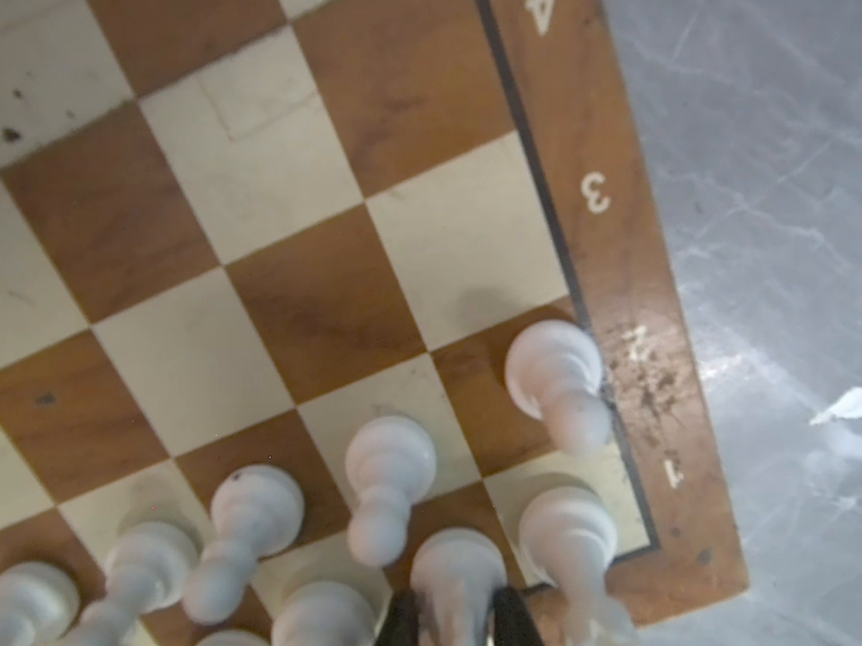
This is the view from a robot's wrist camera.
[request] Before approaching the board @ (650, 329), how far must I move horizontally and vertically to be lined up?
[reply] Go 0.034 m right and 0.050 m up.
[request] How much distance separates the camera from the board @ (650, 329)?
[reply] About 0.085 m from the camera.
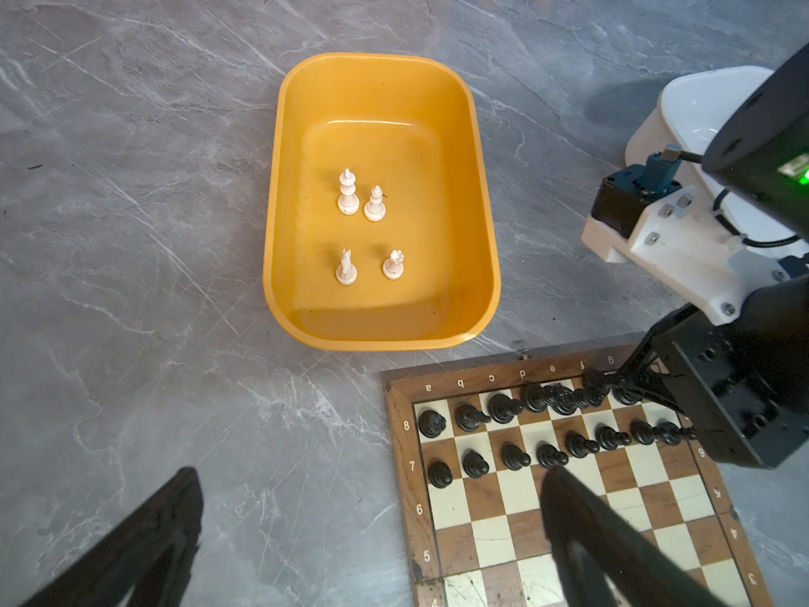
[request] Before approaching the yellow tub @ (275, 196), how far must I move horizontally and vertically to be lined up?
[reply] Go 0.068 m left and 0.027 m up.
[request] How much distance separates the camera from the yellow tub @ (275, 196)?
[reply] About 0.256 m from the camera.
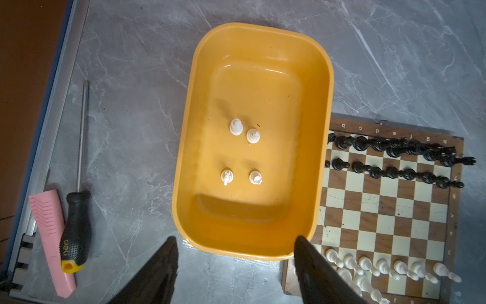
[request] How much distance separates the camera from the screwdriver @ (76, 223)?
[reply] About 0.227 m from the camera.
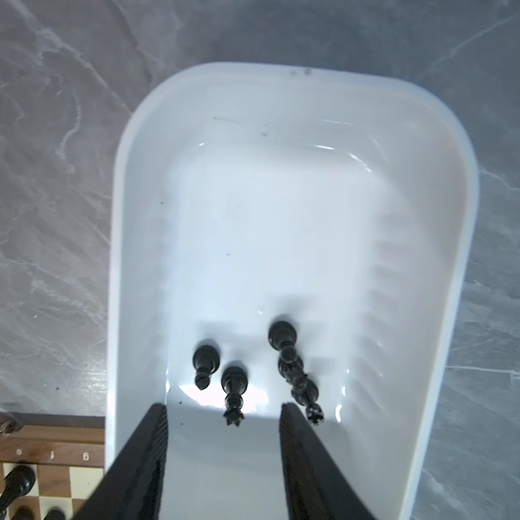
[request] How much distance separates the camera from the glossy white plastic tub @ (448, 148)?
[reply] About 0.129 m from the camera.
